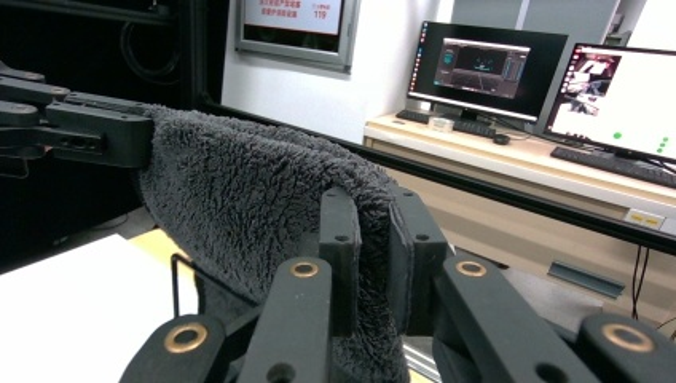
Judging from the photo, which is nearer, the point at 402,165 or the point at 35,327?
the point at 35,327

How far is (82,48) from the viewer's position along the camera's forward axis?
1.242 metres

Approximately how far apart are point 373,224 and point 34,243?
6.261 ft

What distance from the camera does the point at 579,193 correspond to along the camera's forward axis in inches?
43.16

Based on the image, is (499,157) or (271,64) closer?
(499,157)

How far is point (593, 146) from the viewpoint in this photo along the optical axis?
134.2cm

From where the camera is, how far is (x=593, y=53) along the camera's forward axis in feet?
4.178

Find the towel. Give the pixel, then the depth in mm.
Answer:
(246, 192), 131 mm

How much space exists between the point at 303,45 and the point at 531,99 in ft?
3.280

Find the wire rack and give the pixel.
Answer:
(176,280)

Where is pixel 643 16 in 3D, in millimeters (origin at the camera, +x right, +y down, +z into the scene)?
(1971, -1128, 2215)

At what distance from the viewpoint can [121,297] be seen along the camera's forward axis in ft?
1.737

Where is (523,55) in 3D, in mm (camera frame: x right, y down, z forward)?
(784, -575, 1439)

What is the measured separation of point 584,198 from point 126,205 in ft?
6.538

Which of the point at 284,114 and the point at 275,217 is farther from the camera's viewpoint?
the point at 284,114

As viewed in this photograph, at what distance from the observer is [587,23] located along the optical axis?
1461 millimetres

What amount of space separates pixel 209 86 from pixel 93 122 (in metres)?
1.516

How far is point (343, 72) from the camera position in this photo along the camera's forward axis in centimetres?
142.7

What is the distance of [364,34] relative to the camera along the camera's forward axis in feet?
4.357
